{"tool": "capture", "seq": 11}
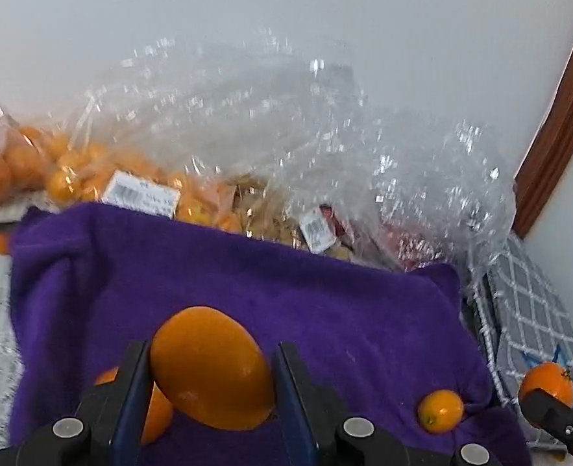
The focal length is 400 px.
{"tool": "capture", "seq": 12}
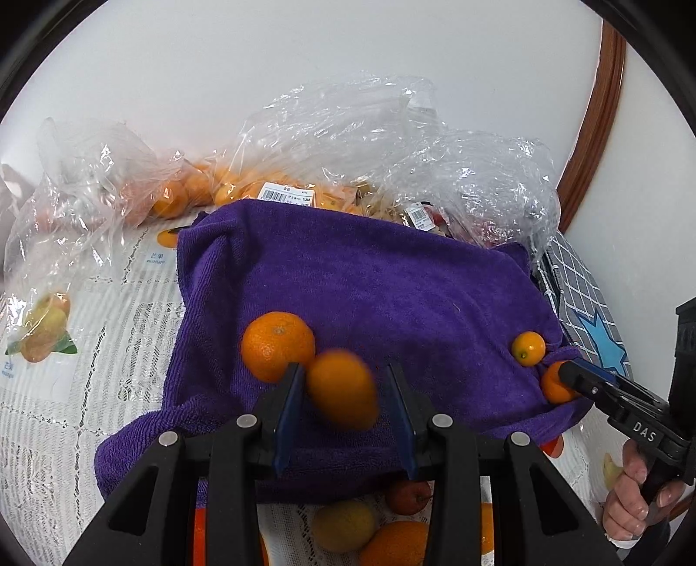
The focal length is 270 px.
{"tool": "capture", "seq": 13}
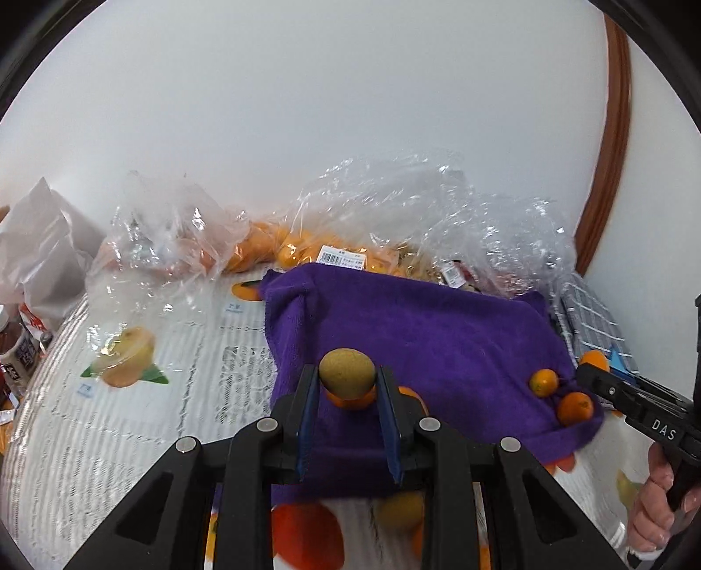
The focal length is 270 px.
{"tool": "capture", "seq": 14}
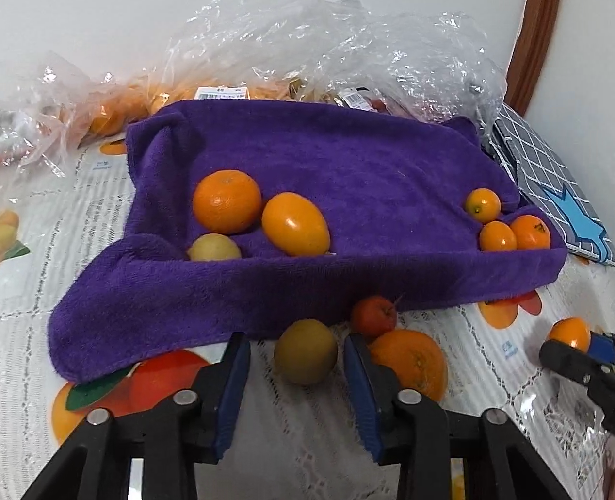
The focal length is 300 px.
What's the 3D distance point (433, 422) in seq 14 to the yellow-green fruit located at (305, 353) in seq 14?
5.9 cm

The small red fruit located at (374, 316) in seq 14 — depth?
13.2 cm

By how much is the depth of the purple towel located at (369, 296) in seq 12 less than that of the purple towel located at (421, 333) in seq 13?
6.6 cm

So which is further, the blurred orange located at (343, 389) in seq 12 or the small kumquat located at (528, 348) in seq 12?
the small kumquat

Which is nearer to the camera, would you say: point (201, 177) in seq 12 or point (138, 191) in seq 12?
point (138, 191) in seq 12

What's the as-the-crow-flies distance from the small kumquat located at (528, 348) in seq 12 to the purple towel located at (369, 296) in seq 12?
14.9 cm

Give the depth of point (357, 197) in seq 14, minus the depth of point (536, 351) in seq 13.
-6.8 cm

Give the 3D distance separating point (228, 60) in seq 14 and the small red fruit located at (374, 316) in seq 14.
32.5 cm

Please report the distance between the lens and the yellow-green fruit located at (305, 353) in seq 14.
11.2 cm

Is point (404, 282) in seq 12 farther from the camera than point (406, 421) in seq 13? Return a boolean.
true

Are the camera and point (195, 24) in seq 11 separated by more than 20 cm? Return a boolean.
true

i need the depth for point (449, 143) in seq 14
31.7 cm

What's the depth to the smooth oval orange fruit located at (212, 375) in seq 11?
10.4 cm

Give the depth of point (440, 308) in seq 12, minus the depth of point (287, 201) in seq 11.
-13.1 cm

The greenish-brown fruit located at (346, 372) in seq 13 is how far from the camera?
11.3 cm

